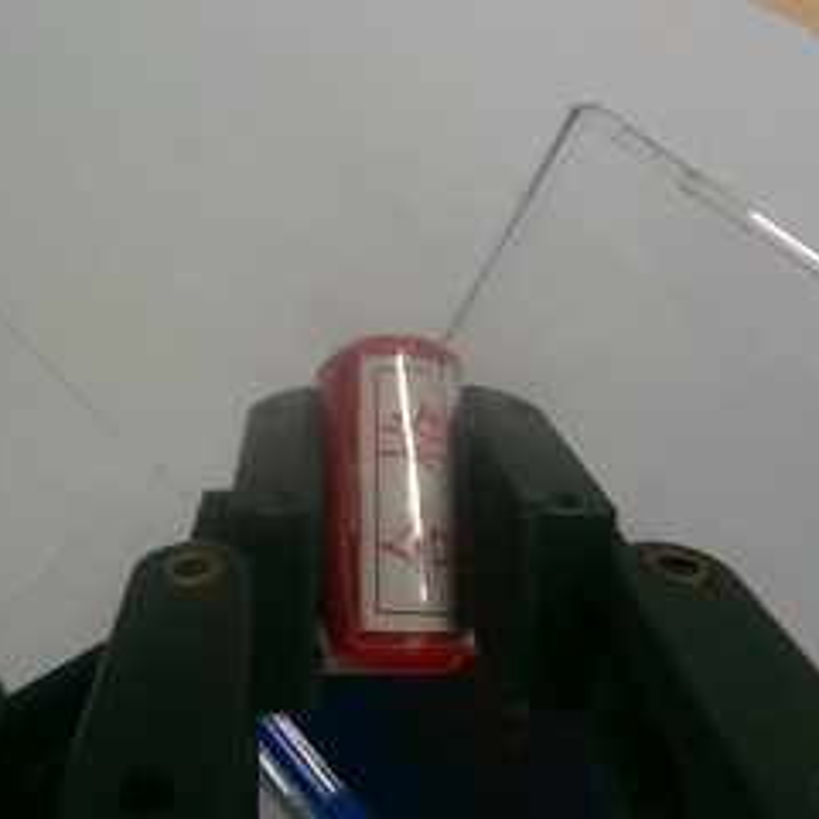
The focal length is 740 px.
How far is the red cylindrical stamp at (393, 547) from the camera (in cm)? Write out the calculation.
Real span ≈ 4.6 cm
Endpoints: (386, 336), (398, 666)
Apparent span = √((398 − 386)² + (666 − 336)²) = 330 px
Depth = focal length × real span / apparent span = 740 × 4.6 / 330 = 10.3 cm
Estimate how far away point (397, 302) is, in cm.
22.8
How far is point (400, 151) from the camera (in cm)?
25.6
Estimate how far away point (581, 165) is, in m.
0.254
